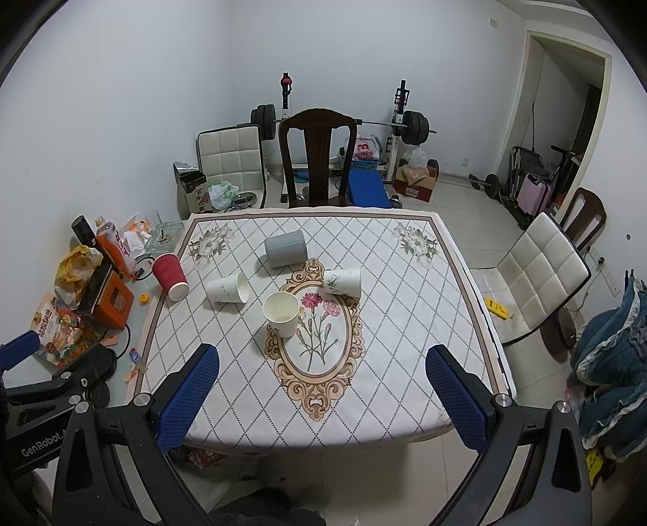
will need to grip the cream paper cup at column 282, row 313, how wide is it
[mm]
It's about 69 mm across.
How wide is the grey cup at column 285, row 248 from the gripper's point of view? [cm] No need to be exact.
The grey cup at column 285, row 248: about 10 cm.
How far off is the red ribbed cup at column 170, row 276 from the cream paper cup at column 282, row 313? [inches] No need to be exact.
Estimated: 13 in.
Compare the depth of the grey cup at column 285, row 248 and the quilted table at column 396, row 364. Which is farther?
The grey cup is the more distant one.
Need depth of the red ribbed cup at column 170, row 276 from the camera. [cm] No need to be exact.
It's about 55 cm away.
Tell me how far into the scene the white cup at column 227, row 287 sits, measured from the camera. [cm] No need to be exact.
Its depth is about 54 cm.
